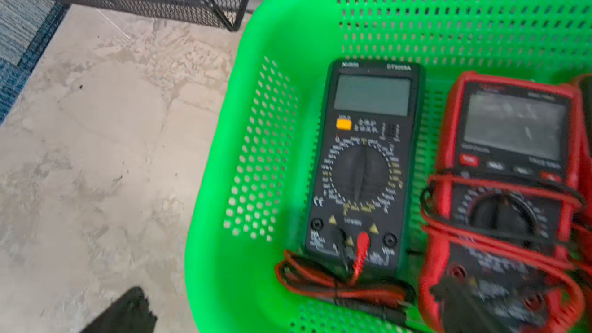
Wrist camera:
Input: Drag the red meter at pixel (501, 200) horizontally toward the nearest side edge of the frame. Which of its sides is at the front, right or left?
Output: right
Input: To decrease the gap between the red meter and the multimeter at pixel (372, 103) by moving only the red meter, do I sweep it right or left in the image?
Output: left
